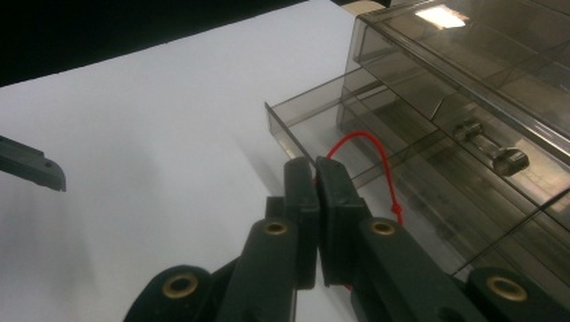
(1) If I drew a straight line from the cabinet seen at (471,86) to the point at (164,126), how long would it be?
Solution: approx 24.9 cm
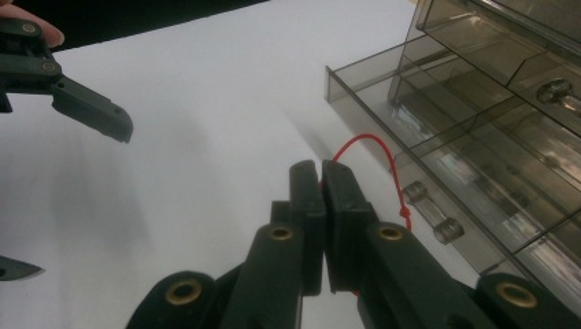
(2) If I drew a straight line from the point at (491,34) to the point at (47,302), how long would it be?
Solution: approx 30.5 cm
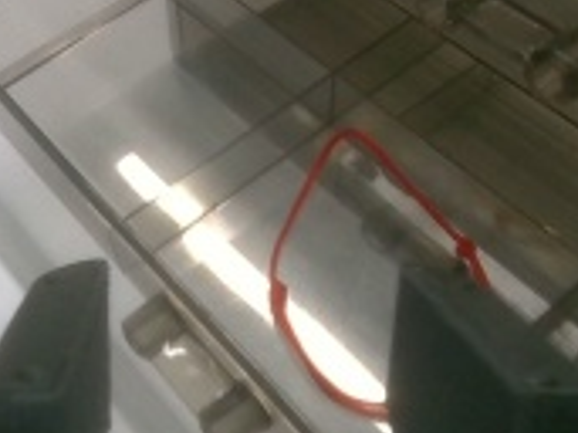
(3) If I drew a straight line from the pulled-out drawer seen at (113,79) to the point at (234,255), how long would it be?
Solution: approx 8.6 cm
